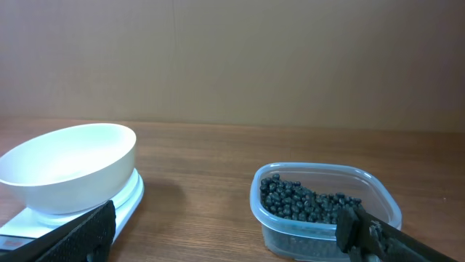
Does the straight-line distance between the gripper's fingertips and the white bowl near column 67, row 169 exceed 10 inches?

Yep

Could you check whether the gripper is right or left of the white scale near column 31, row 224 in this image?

Right

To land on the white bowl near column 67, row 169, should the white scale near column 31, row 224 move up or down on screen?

Up

